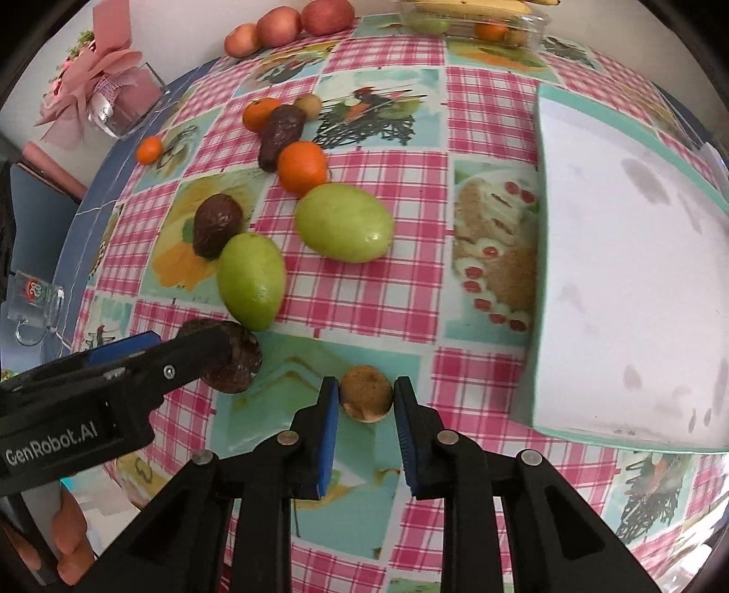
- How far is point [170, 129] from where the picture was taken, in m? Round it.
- 0.26 m
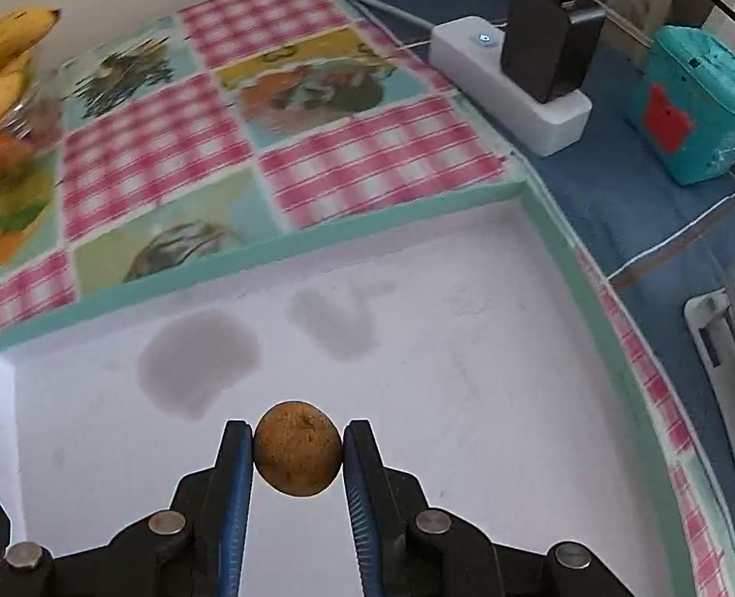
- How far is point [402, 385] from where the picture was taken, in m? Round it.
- 0.20 m
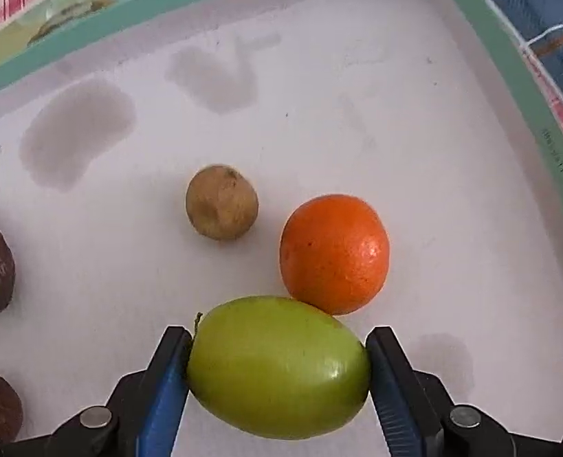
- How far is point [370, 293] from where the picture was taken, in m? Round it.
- 0.12 m
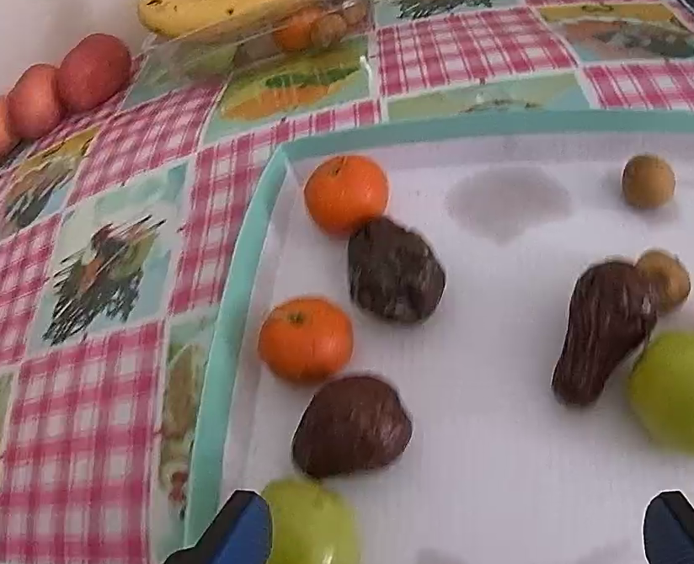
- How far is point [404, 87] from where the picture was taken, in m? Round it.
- 0.31 m
